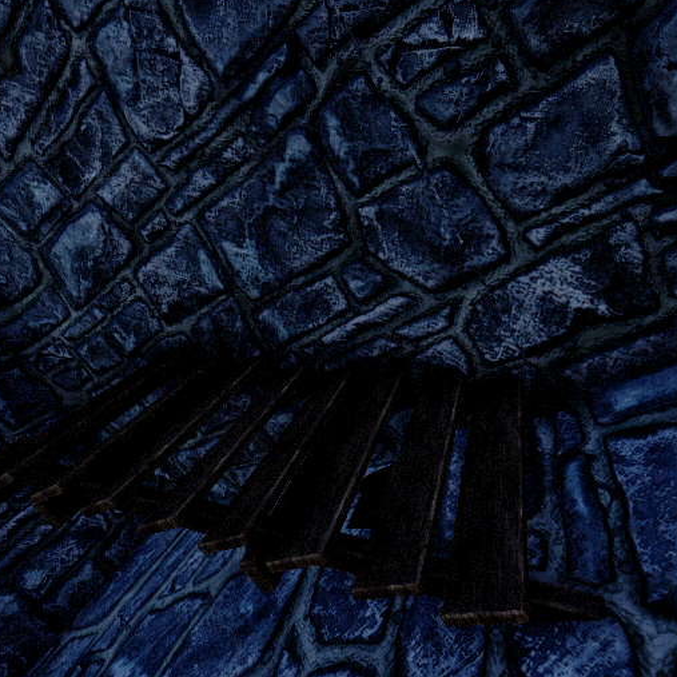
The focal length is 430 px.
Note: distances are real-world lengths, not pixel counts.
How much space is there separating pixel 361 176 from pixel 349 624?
103 inches

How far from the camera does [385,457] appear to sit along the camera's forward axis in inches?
140

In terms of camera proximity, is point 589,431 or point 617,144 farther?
point 589,431

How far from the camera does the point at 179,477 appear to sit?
192 inches

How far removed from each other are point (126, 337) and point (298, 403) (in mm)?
1846

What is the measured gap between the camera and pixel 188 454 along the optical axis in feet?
15.2

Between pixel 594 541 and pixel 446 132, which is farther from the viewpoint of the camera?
pixel 446 132

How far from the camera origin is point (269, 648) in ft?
7.97

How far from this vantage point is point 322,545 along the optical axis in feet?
5.97

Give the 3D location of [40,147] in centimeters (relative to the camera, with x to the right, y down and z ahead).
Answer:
(-242, -155, 357)

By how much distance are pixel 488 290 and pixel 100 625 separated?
14.4 feet

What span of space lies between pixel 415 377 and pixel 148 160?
8.48 ft

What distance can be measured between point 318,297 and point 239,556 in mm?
2230

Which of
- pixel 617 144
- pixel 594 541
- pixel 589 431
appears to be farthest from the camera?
pixel 589 431

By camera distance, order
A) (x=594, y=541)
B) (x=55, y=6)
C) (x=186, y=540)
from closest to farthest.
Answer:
(x=594, y=541)
(x=55, y=6)
(x=186, y=540)

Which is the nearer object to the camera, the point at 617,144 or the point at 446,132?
the point at 617,144

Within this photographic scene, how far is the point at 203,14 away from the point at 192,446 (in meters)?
3.73

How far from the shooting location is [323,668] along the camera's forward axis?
210 cm

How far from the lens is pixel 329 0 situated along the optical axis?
242 centimetres

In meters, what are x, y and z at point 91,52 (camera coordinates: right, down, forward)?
(-1.71, -1.99, 3.06)

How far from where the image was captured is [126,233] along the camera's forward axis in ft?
11.9

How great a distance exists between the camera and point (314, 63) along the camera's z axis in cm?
258

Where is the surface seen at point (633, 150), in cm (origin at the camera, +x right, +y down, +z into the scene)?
(151, -96, 217)
